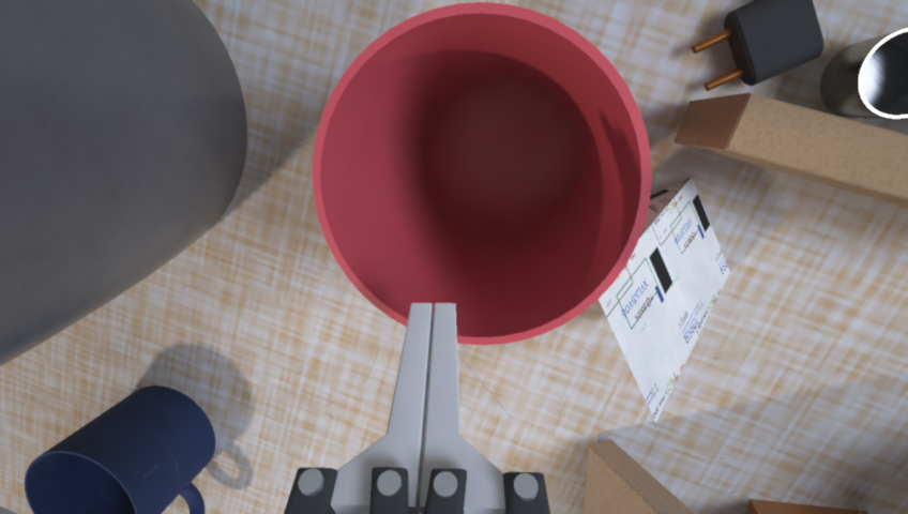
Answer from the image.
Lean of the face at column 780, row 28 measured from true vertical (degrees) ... 90 degrees
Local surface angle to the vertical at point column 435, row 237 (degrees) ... 2 degrees
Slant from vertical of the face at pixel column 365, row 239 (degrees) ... 1 degree
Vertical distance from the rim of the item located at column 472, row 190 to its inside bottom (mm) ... 129 millimetres
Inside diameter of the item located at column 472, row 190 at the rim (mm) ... 94 millimetres
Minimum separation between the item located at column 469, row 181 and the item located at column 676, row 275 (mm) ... 8 millimetres
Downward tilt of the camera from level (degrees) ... 72 degrees
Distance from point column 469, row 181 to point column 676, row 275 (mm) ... 118 millimetres
